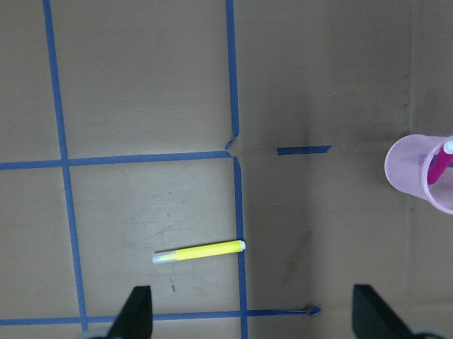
**Quick one: is the pink pen leftward of the tool tip?**
nope

**How far does the TCP still need to travel forward to reach the level of the pink pen? Roughly is fine. Write numbers in words.**
nine inches

